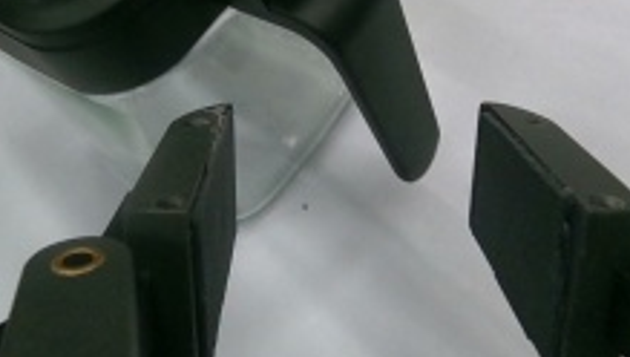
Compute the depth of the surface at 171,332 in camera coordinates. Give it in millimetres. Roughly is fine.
Its depth is about 71 mm.
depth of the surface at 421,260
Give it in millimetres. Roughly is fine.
Approximately 156 mm.
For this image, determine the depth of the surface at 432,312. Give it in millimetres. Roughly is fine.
Roughly 150 mm.
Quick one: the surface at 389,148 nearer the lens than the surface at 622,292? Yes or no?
No
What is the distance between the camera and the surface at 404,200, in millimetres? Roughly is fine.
Around 164 mm.
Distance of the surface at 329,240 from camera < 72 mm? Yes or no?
No
